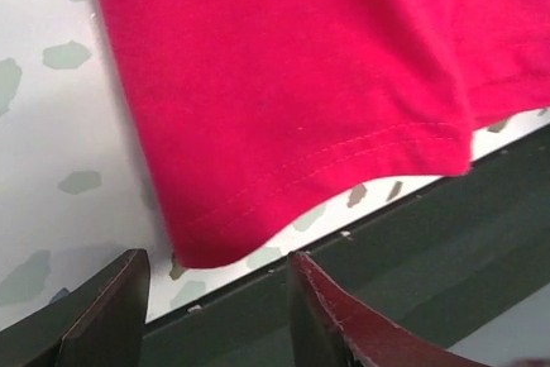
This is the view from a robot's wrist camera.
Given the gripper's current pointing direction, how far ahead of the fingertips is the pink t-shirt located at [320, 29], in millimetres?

approximately 51 millimetres

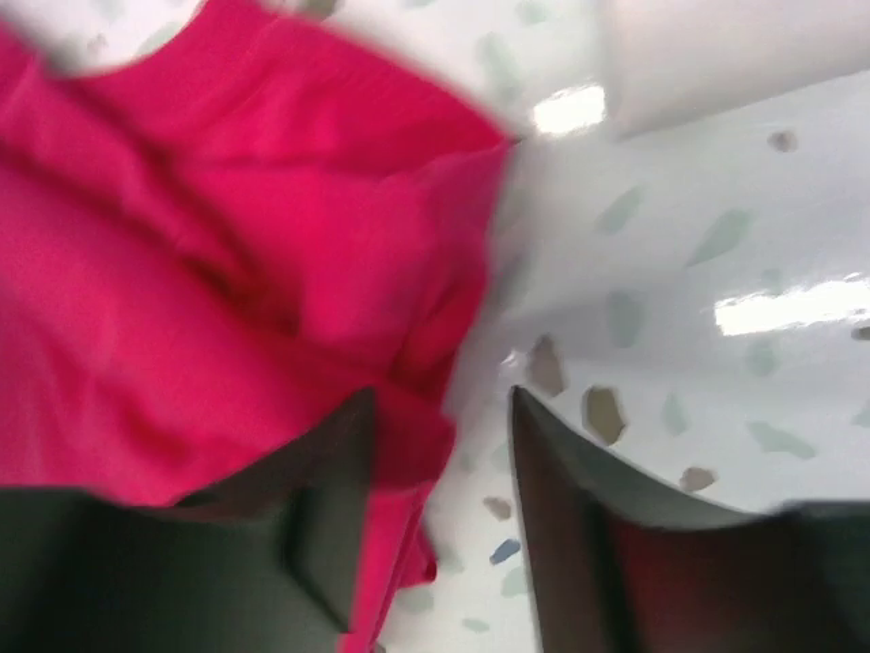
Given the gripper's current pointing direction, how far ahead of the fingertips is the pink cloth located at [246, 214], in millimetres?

approximately 53 millimetres

